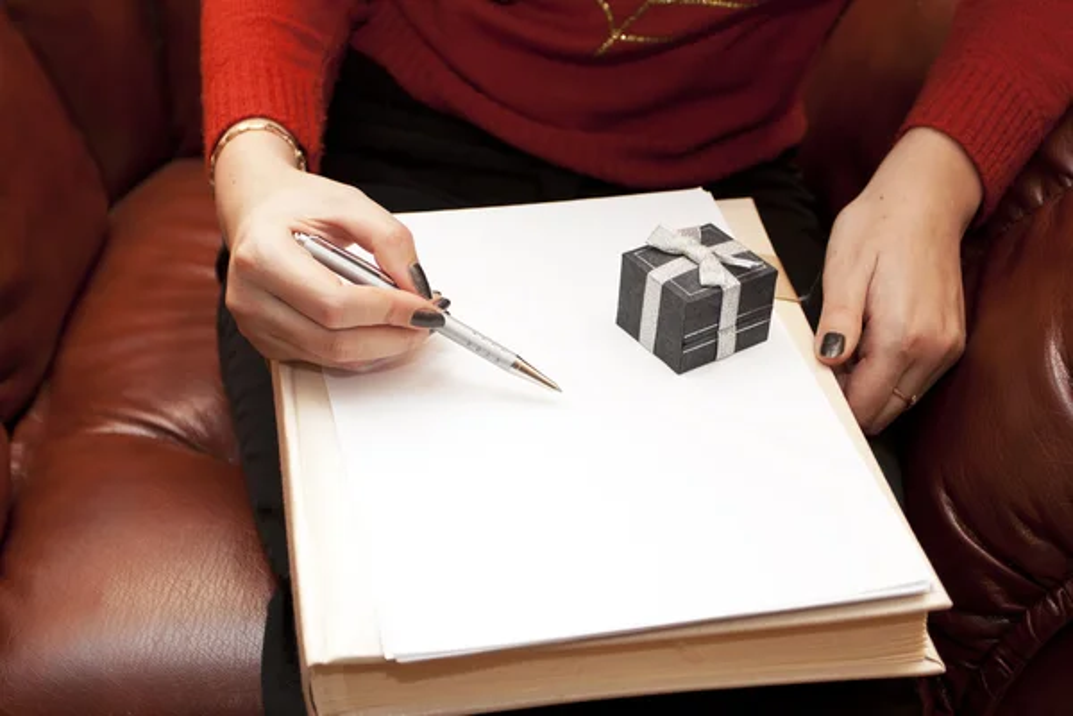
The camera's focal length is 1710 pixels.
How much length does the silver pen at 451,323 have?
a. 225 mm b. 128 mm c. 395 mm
b
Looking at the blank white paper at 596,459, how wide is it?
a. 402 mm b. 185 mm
b
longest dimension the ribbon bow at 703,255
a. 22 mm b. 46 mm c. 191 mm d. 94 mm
b
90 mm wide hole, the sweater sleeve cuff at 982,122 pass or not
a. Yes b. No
a
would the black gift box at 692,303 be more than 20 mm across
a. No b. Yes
b
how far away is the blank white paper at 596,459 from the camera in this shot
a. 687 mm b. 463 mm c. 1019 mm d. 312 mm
a
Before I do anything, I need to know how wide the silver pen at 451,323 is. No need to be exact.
9 mm
